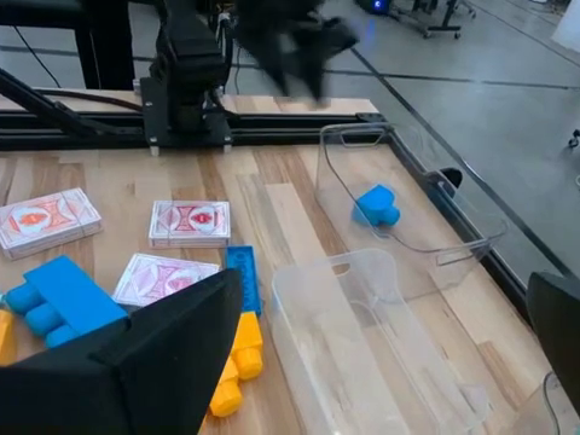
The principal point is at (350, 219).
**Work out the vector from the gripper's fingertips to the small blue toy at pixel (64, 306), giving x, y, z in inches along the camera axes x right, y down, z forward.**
(-10.6, 2.4, 9.7)

